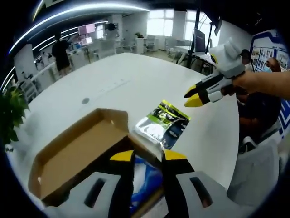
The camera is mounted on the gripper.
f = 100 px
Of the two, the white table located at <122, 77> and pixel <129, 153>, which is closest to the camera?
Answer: Pixel <129, 153>
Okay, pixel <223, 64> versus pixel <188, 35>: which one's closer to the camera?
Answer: Pixel <223, 64>
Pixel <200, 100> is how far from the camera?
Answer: 190 mm
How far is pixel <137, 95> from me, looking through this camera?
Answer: 382 mm
